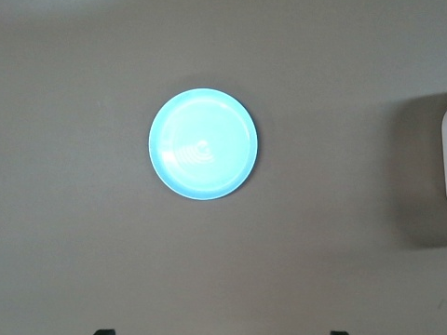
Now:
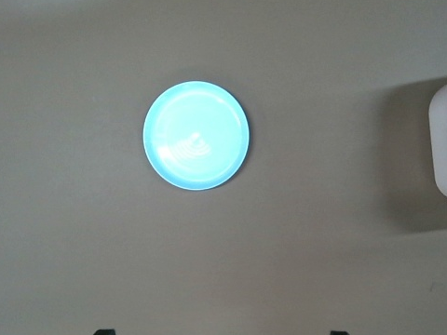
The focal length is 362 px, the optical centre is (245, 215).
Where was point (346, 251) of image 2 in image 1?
[354, 266]
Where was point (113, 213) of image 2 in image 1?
[115, 221]
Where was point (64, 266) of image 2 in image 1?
[64, 274]
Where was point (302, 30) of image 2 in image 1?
[314, 39]
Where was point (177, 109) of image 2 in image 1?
[184, 116]
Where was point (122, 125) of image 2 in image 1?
[127, 131]
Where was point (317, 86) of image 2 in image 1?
[328, 96]
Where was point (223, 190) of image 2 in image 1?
[228, 200]
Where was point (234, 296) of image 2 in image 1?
[237, 309]
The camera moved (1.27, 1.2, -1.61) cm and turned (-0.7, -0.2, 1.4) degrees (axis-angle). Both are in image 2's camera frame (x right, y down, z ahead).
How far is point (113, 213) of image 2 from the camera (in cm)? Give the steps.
Same point in image 1: (115, 221)
Lens distortion: small
With the camera's turn undone = (115, 221) rotated by (0.7, 0.2, -1.4) degrees = (117, 220)
Parallax in y = 220 - 213 = 7 px, too small to triangulate
Estimated depth ≈ 67.1 cm
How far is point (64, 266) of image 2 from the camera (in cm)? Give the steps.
Same point in image 1: (64, 274)
Lens distortion: small
With the camera's turn undone = (64, 274) rotated by (0.7, 0.2, -1.4) degrees = (67, 274)
Parallax in y = 274 - 266 = 8 px, too small to triangulate
Estimated depth ≈ 69.0 cm
